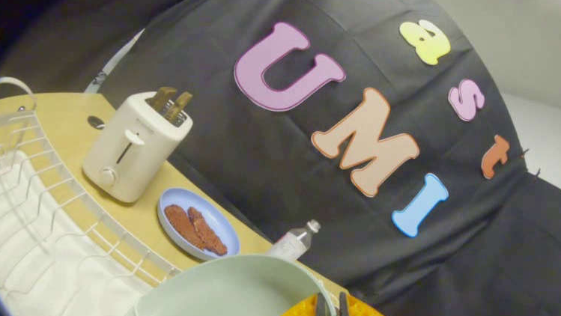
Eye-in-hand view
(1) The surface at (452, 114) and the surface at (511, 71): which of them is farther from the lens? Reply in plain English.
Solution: I'd go with the surface at (511, 71).
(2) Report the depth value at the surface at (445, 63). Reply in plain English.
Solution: It's 79.9 centimeters away.
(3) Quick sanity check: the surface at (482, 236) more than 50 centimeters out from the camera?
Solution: yes
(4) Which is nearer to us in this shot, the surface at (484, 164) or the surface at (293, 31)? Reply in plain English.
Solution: The surface at (293, 31) is nearer.
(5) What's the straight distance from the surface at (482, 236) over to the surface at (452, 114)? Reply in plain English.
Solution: The distance is about 72.7 centimeters.
